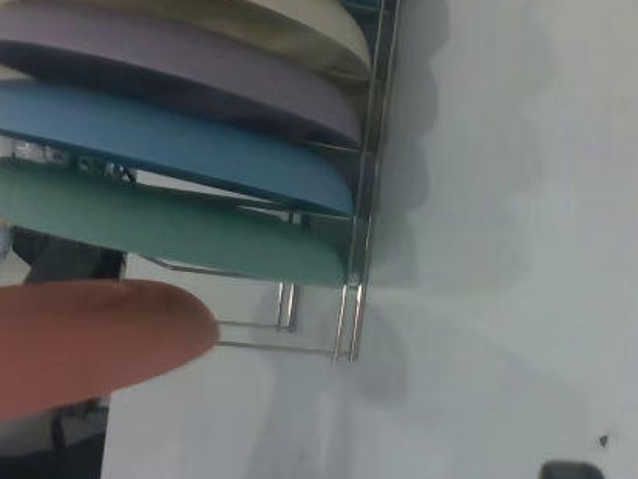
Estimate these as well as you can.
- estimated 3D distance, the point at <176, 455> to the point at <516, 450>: 0.427 meters.
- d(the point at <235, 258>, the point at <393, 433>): 0.123 meters.
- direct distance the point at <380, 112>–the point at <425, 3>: 0.059 meters.
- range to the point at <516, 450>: 0.371 meters.
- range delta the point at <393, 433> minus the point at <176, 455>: -0.284 meters.
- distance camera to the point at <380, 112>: 0.506 meters.
